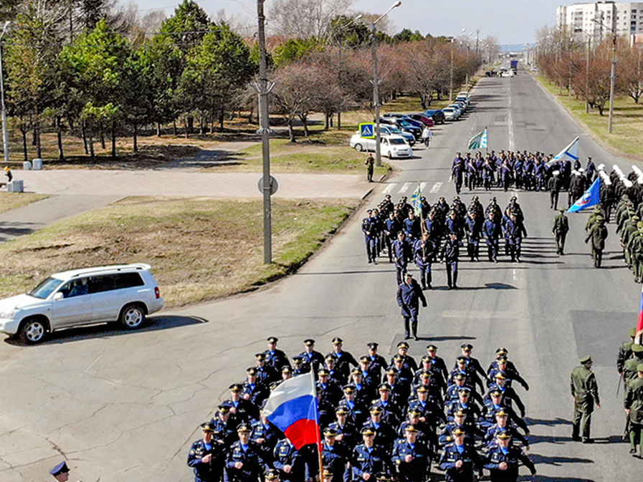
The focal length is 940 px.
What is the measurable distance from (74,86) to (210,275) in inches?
1243

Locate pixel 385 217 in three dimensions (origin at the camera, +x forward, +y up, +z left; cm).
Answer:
(2915, 73, -199)

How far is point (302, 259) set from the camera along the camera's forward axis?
29732 millimetres

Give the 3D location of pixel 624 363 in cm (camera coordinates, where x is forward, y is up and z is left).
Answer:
(1520, -205, -506)

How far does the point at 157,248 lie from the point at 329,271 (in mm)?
6883

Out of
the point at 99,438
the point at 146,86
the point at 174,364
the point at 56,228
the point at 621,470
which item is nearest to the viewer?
the point at 621,470

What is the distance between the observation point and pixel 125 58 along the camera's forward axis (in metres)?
62.1

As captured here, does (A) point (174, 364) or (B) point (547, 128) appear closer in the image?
(A) point (174, 364)

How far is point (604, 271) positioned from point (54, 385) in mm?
14975

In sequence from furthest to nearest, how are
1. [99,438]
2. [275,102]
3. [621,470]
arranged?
[275,102]
[99,438]
[621,470]

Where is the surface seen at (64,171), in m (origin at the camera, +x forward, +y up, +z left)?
(54.51, 3.75, 13.87)

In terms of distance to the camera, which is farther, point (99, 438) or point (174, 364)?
point (174, 364)

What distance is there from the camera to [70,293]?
22732mm

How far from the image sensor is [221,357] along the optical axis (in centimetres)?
2002

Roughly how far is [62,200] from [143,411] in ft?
91.5

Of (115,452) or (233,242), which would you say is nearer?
(115,452)

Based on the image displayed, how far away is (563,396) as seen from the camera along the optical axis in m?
16.1

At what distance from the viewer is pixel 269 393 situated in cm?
1457

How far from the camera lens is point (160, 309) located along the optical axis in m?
23.6

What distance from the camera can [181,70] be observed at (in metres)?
72.8

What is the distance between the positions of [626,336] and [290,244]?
1464 centimetres

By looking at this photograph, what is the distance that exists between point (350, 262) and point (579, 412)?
51.6 feet

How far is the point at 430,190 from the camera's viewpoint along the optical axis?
140ft
